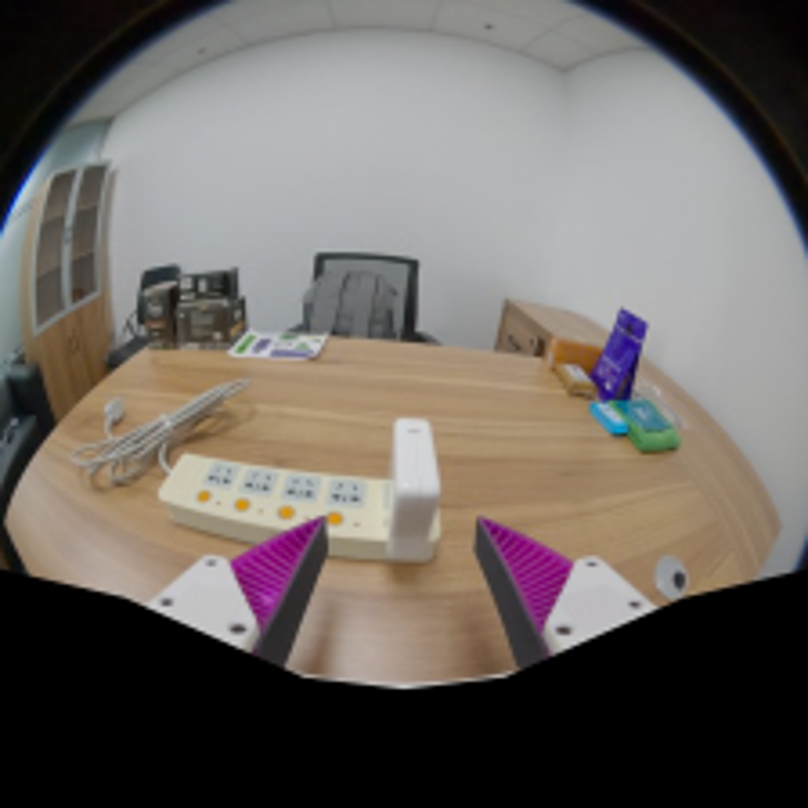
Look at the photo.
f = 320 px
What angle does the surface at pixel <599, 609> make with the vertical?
Roughly 58°
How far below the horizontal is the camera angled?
Roughly 31°
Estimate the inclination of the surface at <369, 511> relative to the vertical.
Roughly 88°
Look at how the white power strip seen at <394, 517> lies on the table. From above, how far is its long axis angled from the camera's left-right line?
Roughly 3°
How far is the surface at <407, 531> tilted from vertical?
Roughly 3°
